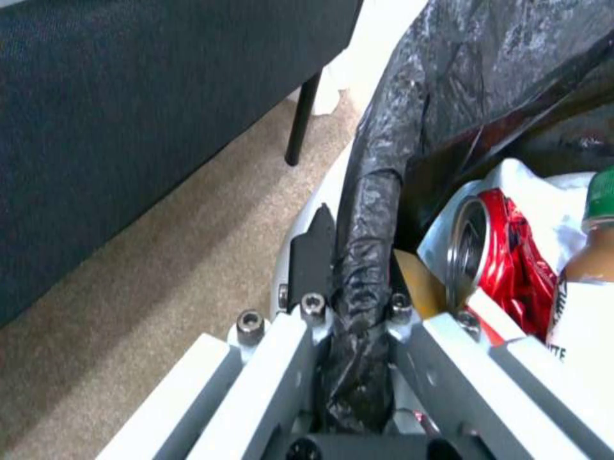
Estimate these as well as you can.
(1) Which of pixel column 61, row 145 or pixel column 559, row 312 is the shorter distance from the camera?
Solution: Pixel column 559, row 312
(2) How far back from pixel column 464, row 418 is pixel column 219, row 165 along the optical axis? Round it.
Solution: Approx. 47 cm
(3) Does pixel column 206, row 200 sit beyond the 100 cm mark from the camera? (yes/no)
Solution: No
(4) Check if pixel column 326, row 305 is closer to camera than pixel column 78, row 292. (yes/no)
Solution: Yes
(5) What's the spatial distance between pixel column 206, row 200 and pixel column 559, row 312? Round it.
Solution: Approx. 47 cm
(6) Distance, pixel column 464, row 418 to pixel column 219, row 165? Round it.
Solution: Approx. 52 cm
